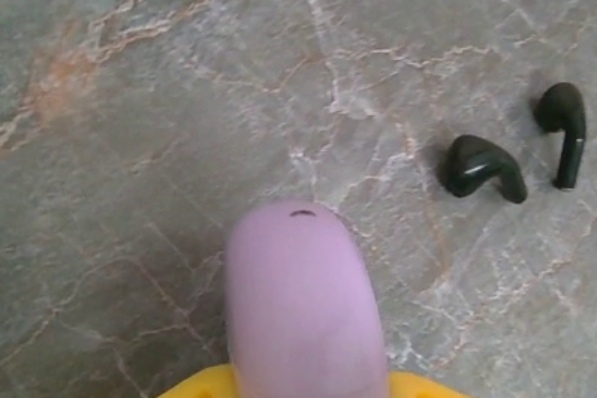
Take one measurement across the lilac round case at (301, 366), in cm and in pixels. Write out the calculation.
True size ≈ 1.9 cm
Endpoints: (235, 377), (384, 353)
Size in pixels = √((384 − 235)² + (377 − 353)²) = 151 px
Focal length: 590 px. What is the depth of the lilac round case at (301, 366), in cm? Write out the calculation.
Distance from the camera = focal length × true size / size in pixels = 590 × 1.9 / 151 = 7.4 cm
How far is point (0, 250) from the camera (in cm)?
10.1
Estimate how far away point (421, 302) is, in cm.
14.8
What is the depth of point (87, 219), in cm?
10.9
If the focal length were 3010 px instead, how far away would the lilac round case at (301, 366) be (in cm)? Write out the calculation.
Distance from the camera = focal length × true size / size in pixels = 3010 × 1.9 / 151 = 37.9 cm
